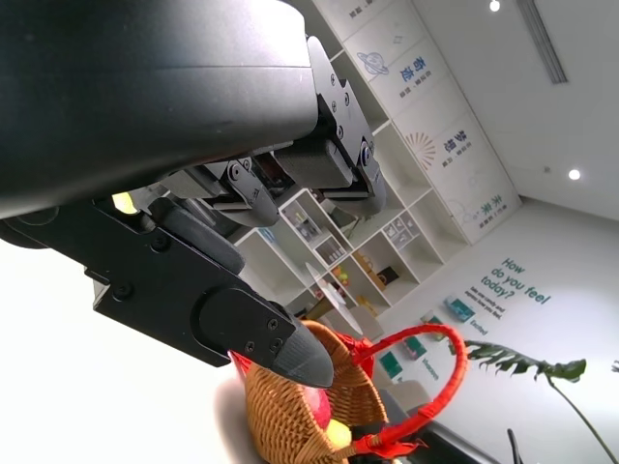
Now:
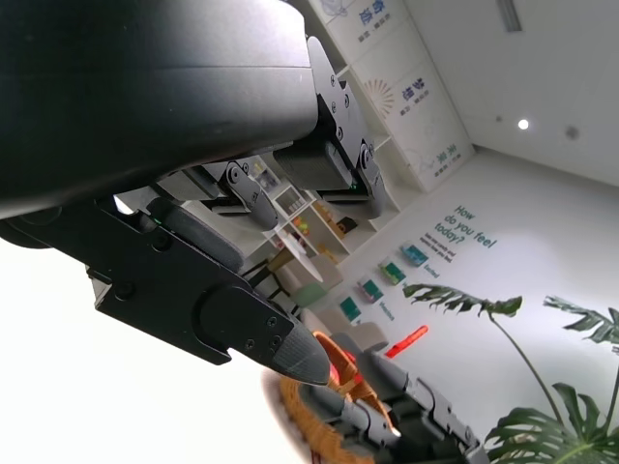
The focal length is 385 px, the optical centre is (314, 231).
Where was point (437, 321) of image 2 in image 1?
[487, 383]
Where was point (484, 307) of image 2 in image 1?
[541, 370]
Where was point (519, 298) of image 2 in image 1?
[583, 361]
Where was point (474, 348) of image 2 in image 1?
[530, 416]
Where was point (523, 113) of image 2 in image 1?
[573, 164]
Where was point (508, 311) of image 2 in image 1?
[570, 376]
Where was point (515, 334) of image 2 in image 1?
[578, 402]
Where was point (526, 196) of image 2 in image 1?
[581, 249]
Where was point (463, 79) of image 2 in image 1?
[507, 131]
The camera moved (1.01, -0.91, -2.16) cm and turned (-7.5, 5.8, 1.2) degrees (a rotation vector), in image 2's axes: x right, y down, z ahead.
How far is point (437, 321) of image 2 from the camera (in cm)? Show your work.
In image 1: (487, 383)
Lens distortion: small
With the camera's turn undone = (487, 383) rotated by (7.5, -5.8, -1.2) degrees = (439, 320)
Disparity in x = 439 - 437 = 2 px, too small to triangulate
Estimated depth ≈ 318.8 cm
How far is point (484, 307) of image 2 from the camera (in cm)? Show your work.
In image 1: (541, 370)
Lens distortion: small
With the camera's turn undone = (541, 370) rotated by (7.5, -5.8, -1.2) degrees = (487, 306)
Disparity in x = 487 - 484 = 3 px, too small to triangulate
Estimated depth ≈ 204.7 cm
